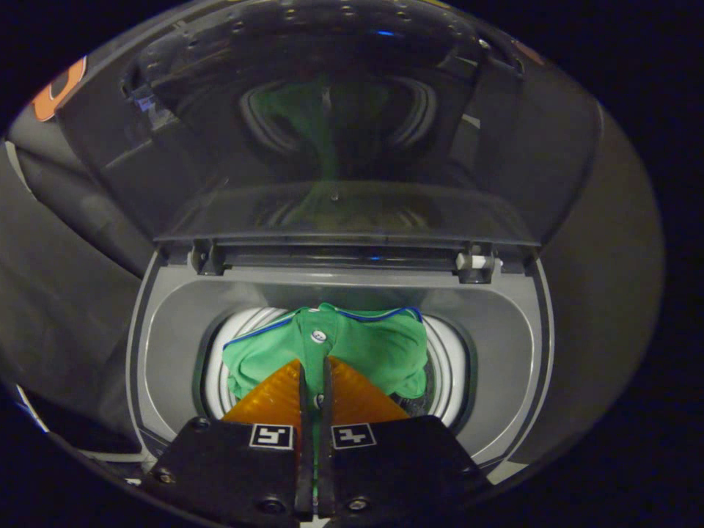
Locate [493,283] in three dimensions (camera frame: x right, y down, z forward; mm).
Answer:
(113, 17, 162)

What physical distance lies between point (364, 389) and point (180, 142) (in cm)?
18.3

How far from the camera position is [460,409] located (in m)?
0.16

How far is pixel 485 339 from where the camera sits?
178mm

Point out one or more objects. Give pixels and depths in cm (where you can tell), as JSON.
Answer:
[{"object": "washing machine", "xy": [165, 345], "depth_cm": 15.0}, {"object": "raised lid", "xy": [341, 147], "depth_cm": 11.0}, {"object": "green garment", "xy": [371, 345]}]

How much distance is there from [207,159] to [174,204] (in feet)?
0.19

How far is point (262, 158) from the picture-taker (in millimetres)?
112

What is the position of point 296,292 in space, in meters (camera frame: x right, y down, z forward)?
(-0.042, 0.025, 0.176)

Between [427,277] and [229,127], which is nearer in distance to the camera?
[229,127]

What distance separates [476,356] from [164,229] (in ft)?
1.01

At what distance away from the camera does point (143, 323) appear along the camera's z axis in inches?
5.53

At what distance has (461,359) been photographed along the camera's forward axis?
0.19 metres

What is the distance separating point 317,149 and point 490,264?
154 mm

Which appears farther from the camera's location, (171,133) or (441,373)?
(441,373)

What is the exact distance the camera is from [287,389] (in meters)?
0.10

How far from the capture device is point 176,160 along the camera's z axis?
0.328 ft

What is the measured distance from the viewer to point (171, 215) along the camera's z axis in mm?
140

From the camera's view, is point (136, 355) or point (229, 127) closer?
point (229, 127)
